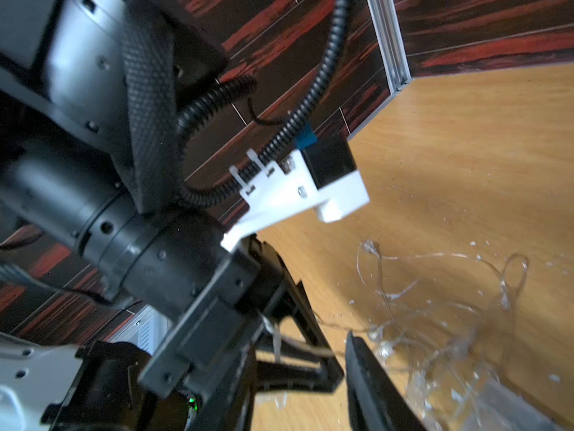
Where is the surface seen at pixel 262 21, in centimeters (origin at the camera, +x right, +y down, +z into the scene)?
(-4.9, -37.1, 49.4)

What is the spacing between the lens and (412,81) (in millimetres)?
592

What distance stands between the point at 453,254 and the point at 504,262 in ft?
0.147

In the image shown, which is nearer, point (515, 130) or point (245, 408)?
point (245, 408)

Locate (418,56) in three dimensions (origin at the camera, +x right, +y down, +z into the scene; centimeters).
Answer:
(33.4, -37.6, 59.4)

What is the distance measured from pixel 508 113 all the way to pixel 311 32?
417mm

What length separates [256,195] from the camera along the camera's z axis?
0.438 feet

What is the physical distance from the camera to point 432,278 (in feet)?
0.875

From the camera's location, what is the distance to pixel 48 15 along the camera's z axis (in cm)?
9.4

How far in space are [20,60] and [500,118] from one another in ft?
1.698

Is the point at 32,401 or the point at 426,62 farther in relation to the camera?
the point at 426,62

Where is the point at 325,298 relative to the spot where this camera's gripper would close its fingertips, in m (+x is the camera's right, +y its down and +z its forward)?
(0.048, 0.056, 0.233)

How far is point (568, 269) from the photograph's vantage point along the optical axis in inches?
8.14

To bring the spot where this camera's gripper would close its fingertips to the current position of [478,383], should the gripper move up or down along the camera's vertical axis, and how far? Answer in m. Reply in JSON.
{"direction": "down", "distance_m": 0.080}

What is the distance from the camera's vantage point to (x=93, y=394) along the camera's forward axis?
225 millimetres

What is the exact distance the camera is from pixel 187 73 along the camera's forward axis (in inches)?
4.08

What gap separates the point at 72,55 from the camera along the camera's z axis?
0.310 feet

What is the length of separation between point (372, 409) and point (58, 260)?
625mm

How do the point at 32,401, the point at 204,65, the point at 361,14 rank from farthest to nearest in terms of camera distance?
the point at 361,14, the point at 32,401, the point at 204,65

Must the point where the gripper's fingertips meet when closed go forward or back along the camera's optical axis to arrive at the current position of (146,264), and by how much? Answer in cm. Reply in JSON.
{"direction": "forward", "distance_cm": 2.5}

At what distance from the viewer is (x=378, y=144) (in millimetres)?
494

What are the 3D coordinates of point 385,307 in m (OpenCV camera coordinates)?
(0.116, 0.099, 0.276)

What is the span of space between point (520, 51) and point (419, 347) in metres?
0.538

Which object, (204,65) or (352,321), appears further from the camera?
(352,321)

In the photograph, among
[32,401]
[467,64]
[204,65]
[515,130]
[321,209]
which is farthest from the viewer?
[467,64]

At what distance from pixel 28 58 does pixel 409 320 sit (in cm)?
32.2

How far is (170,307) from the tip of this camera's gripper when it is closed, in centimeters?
6.9
